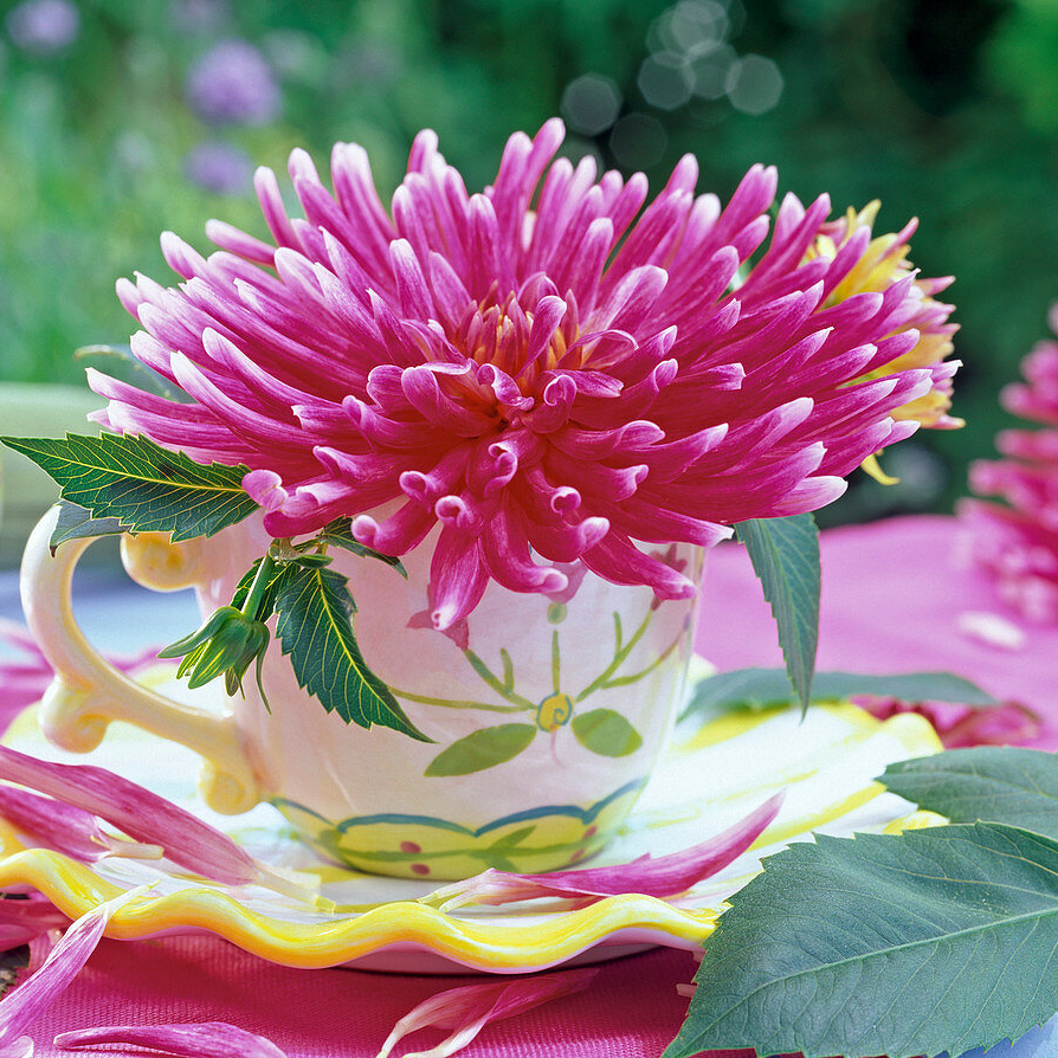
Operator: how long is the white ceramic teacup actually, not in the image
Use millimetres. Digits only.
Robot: 108
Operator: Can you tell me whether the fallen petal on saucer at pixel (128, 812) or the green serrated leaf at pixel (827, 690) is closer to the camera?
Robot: fallen petal on saucer
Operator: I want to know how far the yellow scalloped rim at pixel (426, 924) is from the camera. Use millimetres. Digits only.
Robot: 281
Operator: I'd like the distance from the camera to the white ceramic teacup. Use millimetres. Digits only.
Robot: 308
